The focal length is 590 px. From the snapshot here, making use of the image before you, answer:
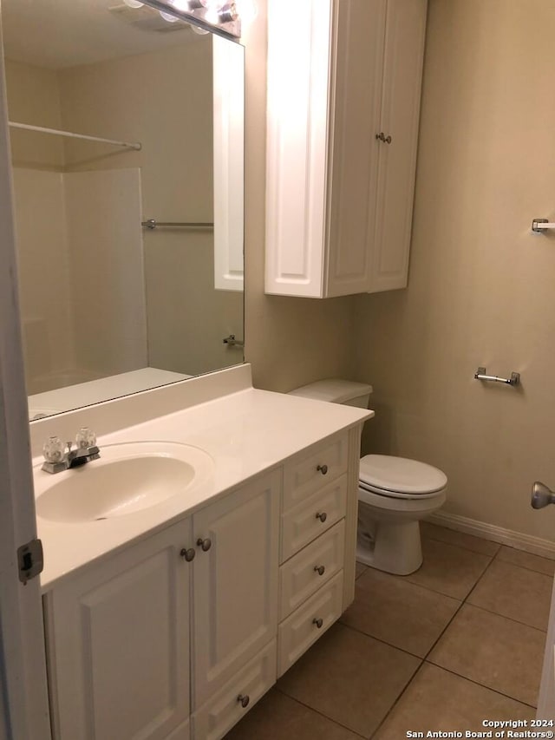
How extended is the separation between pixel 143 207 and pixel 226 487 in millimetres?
941

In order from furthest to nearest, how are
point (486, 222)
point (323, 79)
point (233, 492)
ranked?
point (486, 222) > point (323, 79) > point (233, 492)

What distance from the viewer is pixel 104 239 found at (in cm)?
166

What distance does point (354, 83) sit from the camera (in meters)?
2.03

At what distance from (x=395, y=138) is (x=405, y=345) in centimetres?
93

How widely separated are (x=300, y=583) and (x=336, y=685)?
377 mm

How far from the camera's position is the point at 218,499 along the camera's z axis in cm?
132

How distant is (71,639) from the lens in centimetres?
104

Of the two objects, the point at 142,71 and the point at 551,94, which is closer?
the point at 142,71

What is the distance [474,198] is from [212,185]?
1.17 metres

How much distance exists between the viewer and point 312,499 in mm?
1714

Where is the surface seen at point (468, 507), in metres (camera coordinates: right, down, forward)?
(0.89, 0.64, 2.72)

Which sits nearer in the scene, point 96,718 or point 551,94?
point 96,718

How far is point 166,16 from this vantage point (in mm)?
1731

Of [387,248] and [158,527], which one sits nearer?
[158,527]

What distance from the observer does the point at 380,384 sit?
9.48 feet

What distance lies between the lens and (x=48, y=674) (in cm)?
100

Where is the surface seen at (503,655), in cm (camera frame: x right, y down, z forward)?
(75, 95, 194)

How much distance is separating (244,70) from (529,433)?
1820mm

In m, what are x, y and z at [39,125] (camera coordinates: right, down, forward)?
(-0.59, -0.60, 1.44)

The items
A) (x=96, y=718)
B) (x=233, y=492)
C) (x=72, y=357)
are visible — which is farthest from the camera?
(x=72, y=357)

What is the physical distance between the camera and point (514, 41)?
90.1 inches

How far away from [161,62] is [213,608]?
1.56 metres
